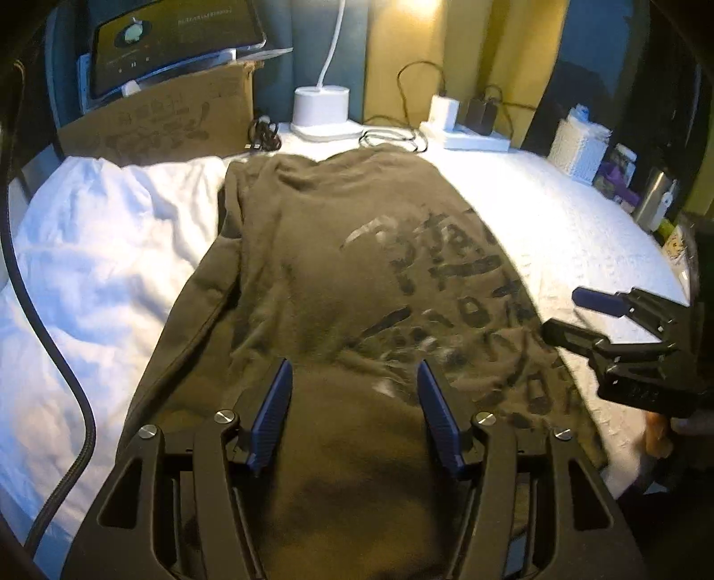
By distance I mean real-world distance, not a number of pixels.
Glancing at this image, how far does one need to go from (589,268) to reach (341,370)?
0.31 metres

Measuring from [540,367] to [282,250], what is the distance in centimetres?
18.6

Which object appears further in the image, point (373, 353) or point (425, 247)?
point (425, 247)

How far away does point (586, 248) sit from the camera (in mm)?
257

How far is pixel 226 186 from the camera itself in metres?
0.20

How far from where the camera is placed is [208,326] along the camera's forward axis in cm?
13.7

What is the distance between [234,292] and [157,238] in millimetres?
95

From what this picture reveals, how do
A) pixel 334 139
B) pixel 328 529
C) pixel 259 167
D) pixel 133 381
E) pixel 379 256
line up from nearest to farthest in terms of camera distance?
pixel 328 529 < pixel 133 381 < pixel 379 256 < pixel 259 167 < pixel 334 139

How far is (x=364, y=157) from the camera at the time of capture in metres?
0.27

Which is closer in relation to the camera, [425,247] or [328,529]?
[328,529]

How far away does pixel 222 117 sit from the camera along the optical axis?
0.26 m

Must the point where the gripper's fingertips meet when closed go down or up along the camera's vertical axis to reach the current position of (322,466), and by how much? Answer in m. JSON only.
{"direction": "down", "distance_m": 0.034}

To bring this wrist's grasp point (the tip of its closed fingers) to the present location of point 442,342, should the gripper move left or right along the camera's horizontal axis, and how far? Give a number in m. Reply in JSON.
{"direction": "right", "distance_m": 0.049}

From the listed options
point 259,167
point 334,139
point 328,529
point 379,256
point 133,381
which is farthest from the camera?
point 334,139

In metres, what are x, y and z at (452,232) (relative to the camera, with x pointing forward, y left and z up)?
(0.195, -0.074, 0.047)

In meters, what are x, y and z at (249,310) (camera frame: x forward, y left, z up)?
(0.147, 0.059, -0.009)

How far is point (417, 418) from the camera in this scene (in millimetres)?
108

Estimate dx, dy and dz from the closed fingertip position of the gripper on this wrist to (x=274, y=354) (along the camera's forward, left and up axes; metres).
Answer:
(0.004, 0.041, 0.004)

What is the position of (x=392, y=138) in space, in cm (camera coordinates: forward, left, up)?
(38.3, -6.0, 24.8)

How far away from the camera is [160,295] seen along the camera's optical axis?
0.14 m

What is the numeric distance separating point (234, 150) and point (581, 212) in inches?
21.08

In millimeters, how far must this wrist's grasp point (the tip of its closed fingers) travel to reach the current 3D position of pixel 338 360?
10

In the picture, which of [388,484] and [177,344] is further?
[177,344]

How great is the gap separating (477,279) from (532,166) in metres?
0.42

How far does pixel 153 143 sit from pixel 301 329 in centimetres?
31.0

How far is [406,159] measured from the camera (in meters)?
0.26

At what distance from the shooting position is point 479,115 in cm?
37.4
